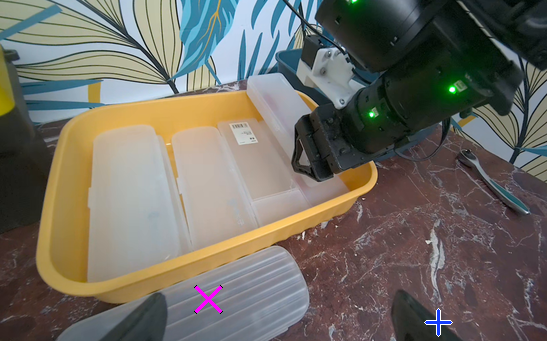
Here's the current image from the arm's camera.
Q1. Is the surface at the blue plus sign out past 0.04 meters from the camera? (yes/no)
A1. yes

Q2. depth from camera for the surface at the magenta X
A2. ~0.222 meters

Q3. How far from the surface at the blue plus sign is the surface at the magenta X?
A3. ~0.203 meters

